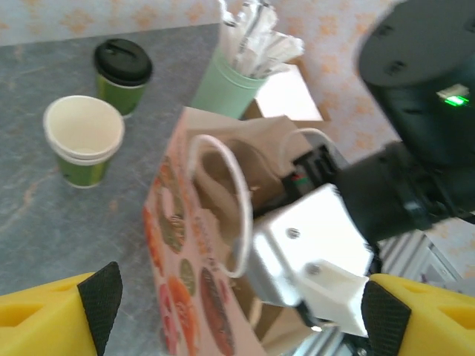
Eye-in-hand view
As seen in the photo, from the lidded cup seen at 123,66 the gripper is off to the right.
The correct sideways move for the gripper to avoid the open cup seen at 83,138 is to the right.
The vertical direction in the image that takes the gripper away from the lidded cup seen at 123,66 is down.
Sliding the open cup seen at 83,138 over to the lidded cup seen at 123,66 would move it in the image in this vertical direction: up.
